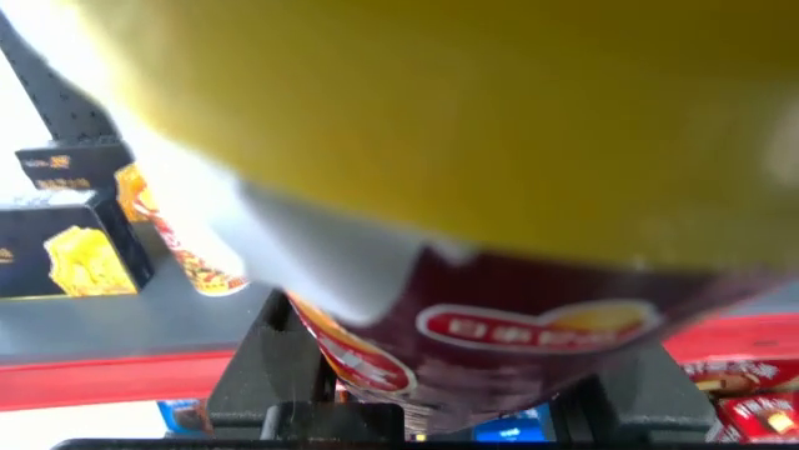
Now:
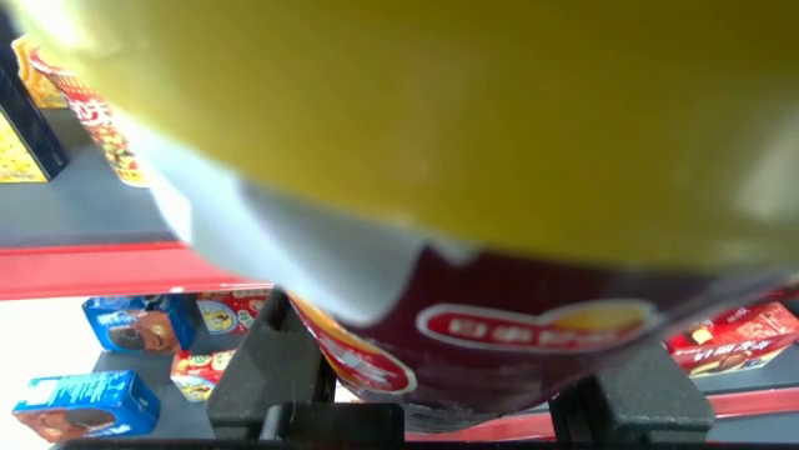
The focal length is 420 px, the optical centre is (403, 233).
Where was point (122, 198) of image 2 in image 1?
[199, 306]
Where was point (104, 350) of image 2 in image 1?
[168, 431]
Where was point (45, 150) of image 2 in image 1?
[138, 268]
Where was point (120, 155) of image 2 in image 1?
[197, 272]
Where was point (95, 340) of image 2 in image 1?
[163, 424]
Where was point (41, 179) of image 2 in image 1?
[133, 291]
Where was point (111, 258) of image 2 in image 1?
[187, 364]
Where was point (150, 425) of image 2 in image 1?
out of view
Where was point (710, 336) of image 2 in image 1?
[791, 424]
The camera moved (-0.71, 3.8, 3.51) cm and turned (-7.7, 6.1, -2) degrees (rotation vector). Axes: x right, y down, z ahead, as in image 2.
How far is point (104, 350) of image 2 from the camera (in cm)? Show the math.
Same point in image 1: (168, 431)
Lens distortion: small
With the camera's turn undone = (168, 431) rotated by (7.7, -6.1, 2) degrees = (114, 367)
Parallax in y = 367 - 350 = 17 px
Pixels from centre = 367 - 233 = 134 px
Depth = (focal length · move down - pixels from centre · move ahead) / parallax = (420 · 3.8 - 134 · 3.51) / 17 = (1596 - 470.34) / 17 = 1125.66 / 17 = 66.2 cm
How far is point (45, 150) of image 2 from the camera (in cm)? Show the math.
Same point in image 1: (138, 268)
Lens distortion: small
With the camera's turn undone = (138, 268) rotated by (7.7, -6.1, 2) degrees = (71, 201)
Parallax in y = 201 - 150 = 51 px
Pixels from centre = 201 - 233 = -32 px
Depth = (focal length · move down - pixels from centre · move ahead) / parallax = (420 · 3.8 - (-32) · 3.51) / 51 = (1596 - (-112.32)) / 51 = 1708.32 / 51 = 33.5 cm
